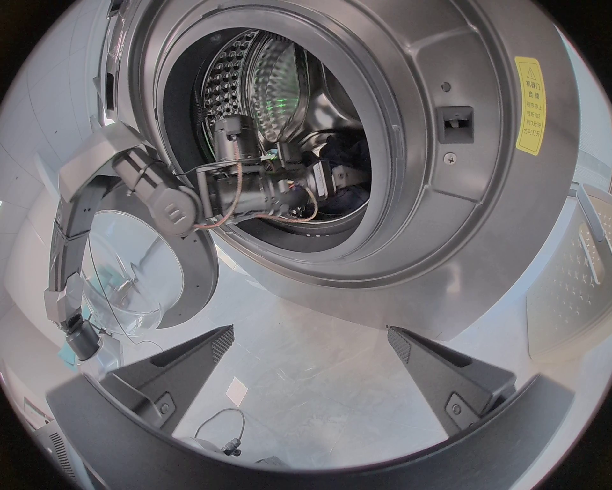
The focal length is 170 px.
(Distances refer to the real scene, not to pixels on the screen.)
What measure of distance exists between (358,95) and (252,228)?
28.4cm

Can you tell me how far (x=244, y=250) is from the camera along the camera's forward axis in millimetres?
367

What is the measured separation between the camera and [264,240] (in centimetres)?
30.4

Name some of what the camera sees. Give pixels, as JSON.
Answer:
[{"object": "loose cable", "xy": [244, 422]}]

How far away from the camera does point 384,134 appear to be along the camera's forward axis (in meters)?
0.08

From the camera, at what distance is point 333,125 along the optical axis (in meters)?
0.33

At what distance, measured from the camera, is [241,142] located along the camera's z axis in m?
0.16

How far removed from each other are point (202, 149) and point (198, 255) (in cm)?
21.4

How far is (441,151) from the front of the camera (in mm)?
72

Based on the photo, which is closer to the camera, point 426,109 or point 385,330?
point 426,109

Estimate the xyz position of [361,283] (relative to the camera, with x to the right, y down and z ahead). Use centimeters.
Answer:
(8.1, 5.9, 23.7)

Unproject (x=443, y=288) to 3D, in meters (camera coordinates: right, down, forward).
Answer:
(0.157, 0.051, 0.154)

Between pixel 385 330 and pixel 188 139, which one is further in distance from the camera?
pixel 385 330

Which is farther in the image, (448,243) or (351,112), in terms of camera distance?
(351,112)

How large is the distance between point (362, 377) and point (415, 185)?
460 millimetres

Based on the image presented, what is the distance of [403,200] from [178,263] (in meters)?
0.42

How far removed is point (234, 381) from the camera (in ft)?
1.48

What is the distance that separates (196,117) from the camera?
7.35 inches
